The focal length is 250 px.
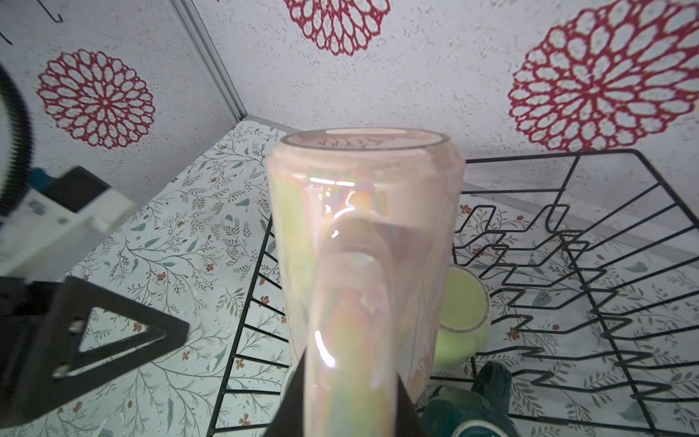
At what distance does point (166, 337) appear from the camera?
0.177 m

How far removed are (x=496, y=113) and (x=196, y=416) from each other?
0.563 m

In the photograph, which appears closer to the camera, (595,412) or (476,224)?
(595,412)

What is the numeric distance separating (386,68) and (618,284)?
0.433m

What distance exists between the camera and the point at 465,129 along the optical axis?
405mm

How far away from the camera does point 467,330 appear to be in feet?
0.655

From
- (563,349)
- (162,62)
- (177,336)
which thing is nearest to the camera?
(177,336)

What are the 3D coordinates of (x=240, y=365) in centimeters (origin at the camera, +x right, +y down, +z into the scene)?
(-14.6, 19.6, 33.2)

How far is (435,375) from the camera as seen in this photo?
0.953 feet

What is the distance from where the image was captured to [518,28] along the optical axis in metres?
0.285

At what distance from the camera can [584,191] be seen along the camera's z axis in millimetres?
372

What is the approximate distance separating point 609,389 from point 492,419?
0.703 ft

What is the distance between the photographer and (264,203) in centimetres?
49.2

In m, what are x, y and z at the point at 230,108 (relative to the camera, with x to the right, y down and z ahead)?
(-0.339, -0.280, 0.706)

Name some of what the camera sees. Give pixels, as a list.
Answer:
- large glossy pink mug [363, 196]

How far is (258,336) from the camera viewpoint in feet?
1.150

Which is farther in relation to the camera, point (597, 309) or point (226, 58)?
point (226, 58)

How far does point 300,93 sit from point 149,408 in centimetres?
56.4
